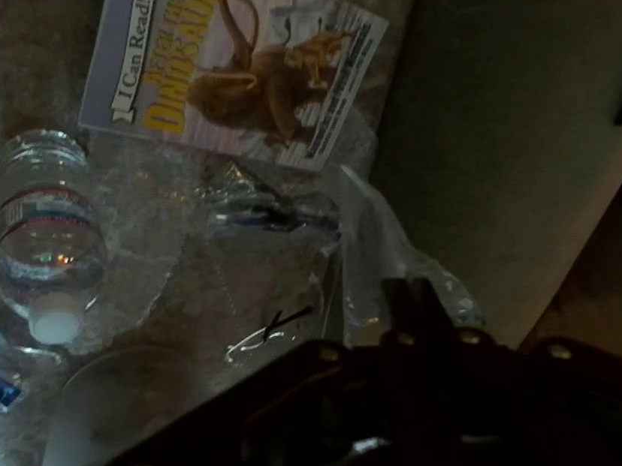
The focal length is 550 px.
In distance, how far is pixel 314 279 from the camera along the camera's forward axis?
0.628 m

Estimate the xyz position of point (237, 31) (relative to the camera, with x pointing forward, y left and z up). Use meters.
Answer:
(0.427, 0.057, 0.155)

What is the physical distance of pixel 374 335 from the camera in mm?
166

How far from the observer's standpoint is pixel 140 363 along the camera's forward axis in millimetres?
587

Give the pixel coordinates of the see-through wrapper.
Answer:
(371, 232)

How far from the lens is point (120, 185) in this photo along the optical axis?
465 millimetres

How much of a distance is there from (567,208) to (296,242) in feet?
0.876

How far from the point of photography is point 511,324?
579 mm

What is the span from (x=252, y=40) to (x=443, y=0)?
6.44 inches

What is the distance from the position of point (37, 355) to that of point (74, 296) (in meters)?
0.270

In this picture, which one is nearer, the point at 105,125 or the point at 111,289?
the point at 105,125

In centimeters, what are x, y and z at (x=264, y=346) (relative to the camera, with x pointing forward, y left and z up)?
(66.2, 5.6, -13.7)

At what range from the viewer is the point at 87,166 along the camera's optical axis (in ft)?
1.460

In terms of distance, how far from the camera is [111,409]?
1.732 ft

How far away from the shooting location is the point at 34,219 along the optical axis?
33.8 centimetres

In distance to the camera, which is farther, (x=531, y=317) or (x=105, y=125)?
(x=531, y=317)

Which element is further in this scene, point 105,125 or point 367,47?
point 367,47

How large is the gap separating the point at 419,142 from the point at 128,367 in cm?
37.6
